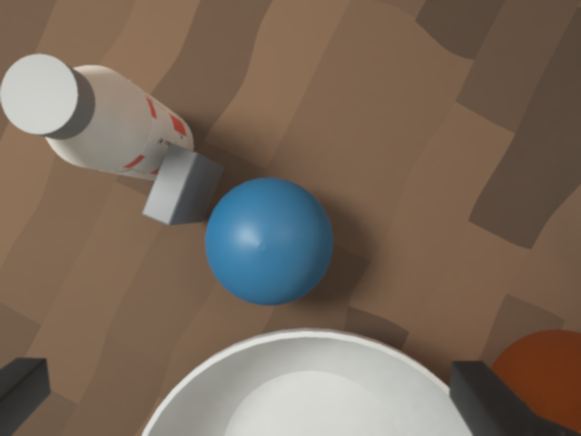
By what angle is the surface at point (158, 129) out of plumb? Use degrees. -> About 0°
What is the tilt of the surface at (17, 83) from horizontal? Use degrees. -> About 0°
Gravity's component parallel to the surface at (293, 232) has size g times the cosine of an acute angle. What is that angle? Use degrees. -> About 64°
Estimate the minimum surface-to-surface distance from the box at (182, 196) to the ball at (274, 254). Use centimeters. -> About 1.2 cm
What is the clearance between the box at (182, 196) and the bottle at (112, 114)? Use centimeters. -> About 0.8 cm
